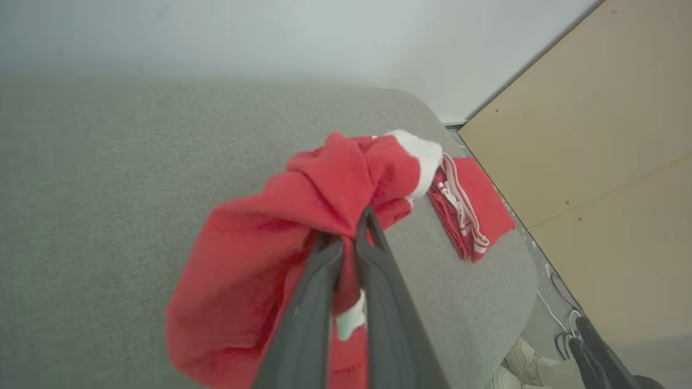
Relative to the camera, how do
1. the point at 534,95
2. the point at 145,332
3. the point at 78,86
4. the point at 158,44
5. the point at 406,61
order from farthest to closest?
the point at 534,95 > the point at 406,61 > the point at 158,44 > the point at 78,86 > the point at 145,332

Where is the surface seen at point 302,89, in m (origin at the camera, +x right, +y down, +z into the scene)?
(-0.063, -0.171, 0.381)

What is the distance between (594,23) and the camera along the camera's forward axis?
742 millimetres

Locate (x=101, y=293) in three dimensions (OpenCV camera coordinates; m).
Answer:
(-0.171, 0.061, 0.176)

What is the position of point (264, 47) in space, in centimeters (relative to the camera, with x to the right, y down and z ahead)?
(-14.4, -28.3, 45.6)

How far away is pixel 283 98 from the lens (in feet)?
1.230

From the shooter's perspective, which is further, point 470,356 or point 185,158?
point 470,356

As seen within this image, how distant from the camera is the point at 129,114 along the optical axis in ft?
0.888

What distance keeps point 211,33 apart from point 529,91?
1.069m

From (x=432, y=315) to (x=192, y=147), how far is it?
32.9 cm

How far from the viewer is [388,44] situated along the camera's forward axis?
1.955ft

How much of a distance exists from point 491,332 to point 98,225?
0.429m

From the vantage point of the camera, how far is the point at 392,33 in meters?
0.573

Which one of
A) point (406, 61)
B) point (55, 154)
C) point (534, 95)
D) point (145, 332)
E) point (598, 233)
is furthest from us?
point (534, 95)

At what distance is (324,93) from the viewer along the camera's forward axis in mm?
396

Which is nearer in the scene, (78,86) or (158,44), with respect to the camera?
(78,86)

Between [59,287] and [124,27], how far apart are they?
1.125ft

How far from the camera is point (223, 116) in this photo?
1.074 ft

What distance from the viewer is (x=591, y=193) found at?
33.05 inches

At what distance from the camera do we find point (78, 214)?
19.5 centimetres

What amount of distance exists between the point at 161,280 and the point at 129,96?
0.219 m

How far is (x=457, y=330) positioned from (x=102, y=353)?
0.328m

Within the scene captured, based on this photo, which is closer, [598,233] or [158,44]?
[158,44]
